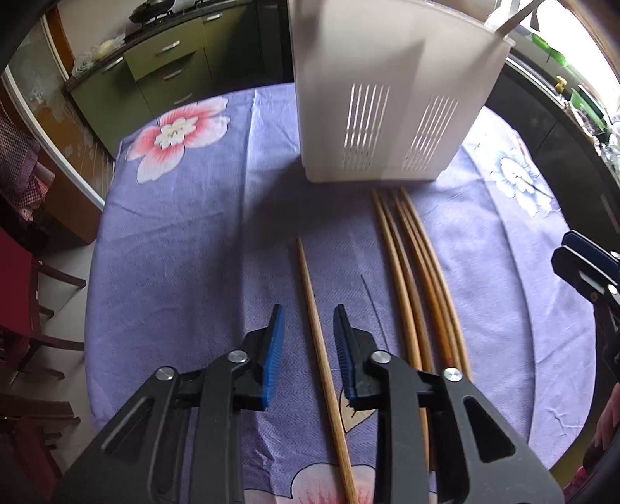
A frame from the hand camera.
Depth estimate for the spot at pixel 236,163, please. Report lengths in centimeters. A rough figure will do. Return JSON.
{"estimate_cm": 21}
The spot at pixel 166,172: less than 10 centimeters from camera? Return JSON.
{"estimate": false}
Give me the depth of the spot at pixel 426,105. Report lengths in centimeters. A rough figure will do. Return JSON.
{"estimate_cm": 12}
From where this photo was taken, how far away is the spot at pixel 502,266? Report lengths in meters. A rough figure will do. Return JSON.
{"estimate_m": 0.17}
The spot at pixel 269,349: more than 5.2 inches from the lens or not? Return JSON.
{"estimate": false}
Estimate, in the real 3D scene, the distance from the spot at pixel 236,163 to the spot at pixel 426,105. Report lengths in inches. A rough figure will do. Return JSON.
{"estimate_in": 7}
